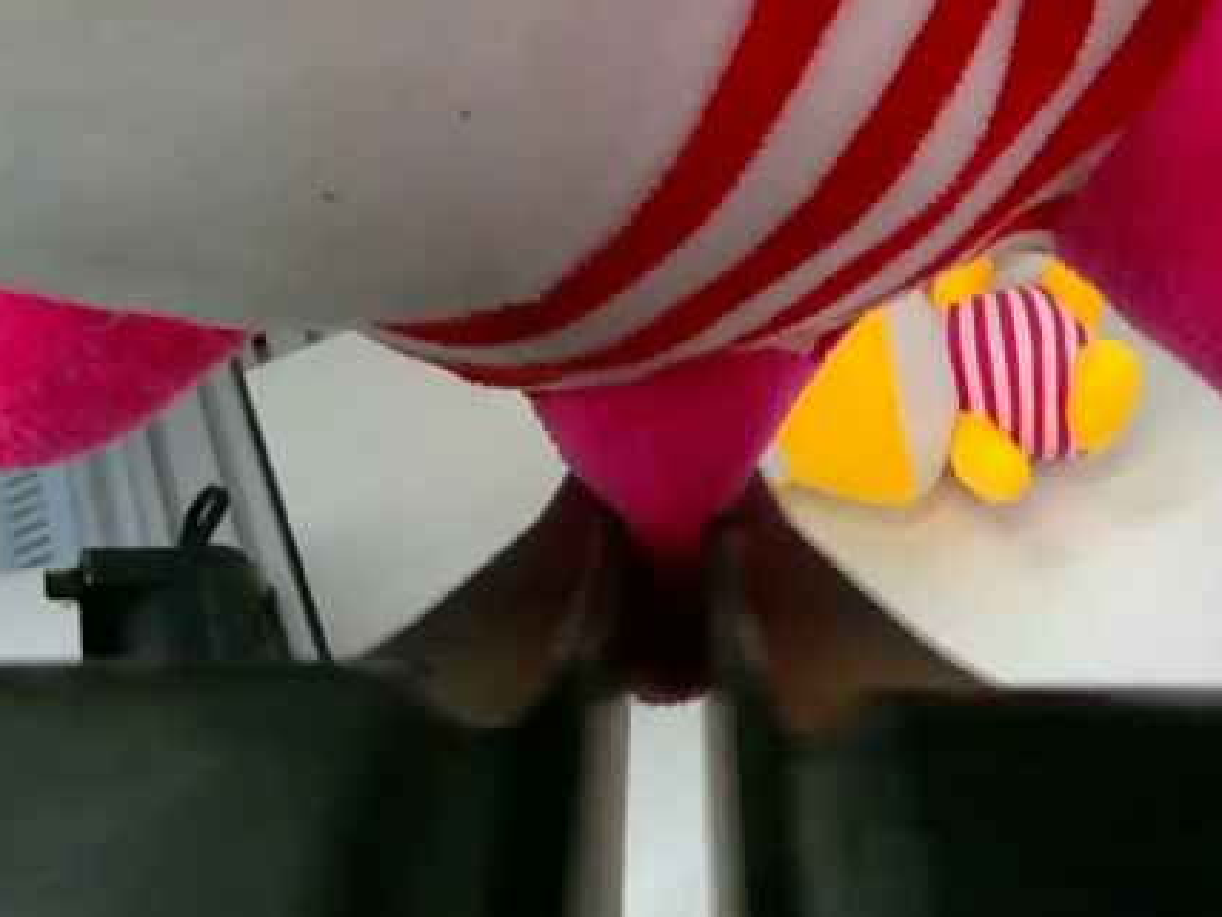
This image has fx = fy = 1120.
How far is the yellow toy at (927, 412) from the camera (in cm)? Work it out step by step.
Physical size ≈ 16.0 cm
Opposite edges: (787, 483), (1096, 328)
Size in the image = √((1096 - 787)² + (483 - 328)²) = 346 px
Depth = focal length × physical size / size in the image = 1120 × 16.0 / 346 = 51.8 cm
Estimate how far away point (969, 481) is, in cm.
49.5
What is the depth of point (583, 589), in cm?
9.2
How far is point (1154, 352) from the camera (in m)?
0.582
